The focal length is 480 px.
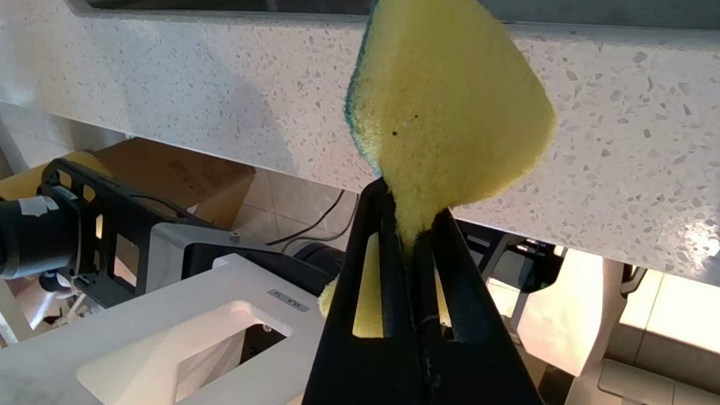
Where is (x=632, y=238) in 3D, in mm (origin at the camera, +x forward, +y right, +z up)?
(214, 123, -16)

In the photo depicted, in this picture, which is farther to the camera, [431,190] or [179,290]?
[179,290]

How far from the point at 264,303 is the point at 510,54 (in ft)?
1.032

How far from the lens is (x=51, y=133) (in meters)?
2.424

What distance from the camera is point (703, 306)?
40.91 inches

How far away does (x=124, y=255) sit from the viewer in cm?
53.4

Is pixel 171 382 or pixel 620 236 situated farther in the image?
pixel 171 382

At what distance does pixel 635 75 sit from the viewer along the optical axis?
0.187 meters

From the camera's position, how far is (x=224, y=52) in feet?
1.010

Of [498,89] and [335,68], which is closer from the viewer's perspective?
[498,89]

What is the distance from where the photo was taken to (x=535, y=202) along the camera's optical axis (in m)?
0.233

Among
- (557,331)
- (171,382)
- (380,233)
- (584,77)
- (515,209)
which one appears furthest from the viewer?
(557,331)

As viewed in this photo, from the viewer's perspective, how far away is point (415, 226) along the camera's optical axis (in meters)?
0.122

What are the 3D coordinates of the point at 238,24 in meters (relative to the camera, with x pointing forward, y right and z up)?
(0.291, -0.073, 0.108)

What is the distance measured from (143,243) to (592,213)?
44.6 centimetres

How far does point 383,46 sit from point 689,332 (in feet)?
4.105

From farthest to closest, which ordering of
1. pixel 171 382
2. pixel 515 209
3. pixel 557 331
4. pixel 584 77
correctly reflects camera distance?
pixel 557 331, pixel 171 382, pixel 515 209, pixel 584 77

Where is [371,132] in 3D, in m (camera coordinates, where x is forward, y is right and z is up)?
(0.124, 0.003, 0.018)

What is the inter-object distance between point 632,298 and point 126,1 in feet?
3.857

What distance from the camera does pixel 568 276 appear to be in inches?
36.65

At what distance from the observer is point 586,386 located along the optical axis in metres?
1.110

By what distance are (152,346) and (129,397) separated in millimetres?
37

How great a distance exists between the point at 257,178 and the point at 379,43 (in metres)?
1.649
